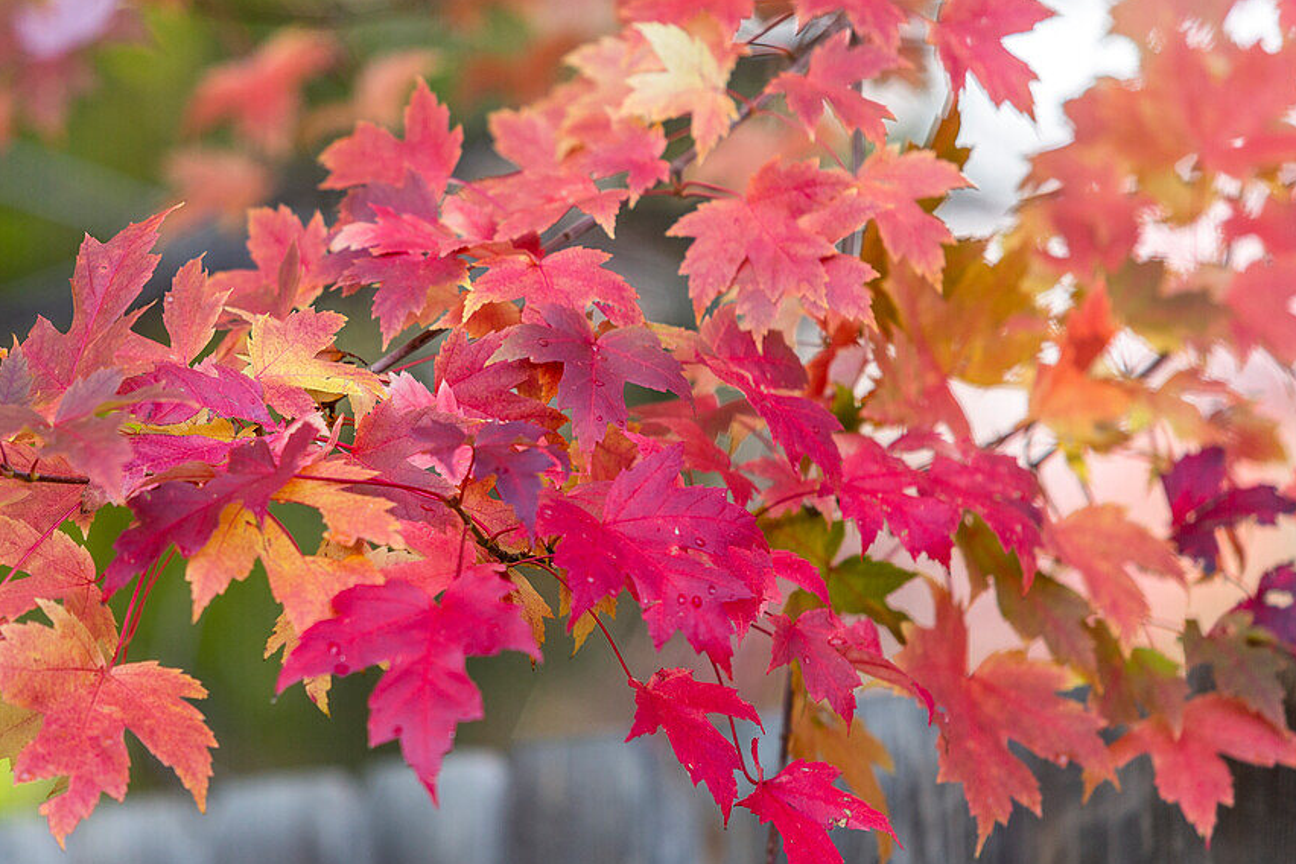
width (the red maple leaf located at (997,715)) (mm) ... 108
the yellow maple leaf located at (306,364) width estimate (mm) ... 59
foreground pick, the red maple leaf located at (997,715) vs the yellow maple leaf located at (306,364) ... yellow maple leaf
